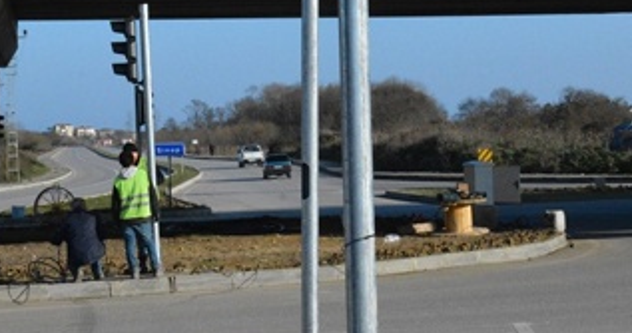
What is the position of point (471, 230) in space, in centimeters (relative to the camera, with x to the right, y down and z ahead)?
(272, 112, 2395)

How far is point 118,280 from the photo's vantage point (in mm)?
17320

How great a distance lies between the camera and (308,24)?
9.59 meters

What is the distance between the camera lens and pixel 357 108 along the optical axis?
5.74 meters

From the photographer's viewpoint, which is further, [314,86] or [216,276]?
[216,276]

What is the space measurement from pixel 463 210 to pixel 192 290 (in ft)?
25.1

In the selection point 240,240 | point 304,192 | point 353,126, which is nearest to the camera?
point 353,126

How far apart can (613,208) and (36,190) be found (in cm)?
4030

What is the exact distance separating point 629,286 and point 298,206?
87.8 feet

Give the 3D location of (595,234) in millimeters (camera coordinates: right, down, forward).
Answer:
(5232, 1266, 25777)

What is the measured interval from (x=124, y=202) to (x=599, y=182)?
35.6 metres

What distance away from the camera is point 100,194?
6147cm

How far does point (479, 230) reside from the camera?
80.1 feet

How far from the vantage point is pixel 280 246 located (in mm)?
22937

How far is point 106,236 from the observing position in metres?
26.4

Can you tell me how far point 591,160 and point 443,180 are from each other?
6966 millimetres

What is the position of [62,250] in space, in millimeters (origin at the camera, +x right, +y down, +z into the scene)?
(-4247, 1409, 22475)

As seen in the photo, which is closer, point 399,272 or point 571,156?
point 399,272

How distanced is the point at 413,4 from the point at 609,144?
4627cm

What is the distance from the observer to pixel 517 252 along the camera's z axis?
20.8 m

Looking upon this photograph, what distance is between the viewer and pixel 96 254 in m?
17.3

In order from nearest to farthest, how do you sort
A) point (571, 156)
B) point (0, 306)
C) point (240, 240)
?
point (0, 306)
point (240, 240)
point (571, 156)

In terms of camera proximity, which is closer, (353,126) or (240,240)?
(353,126)
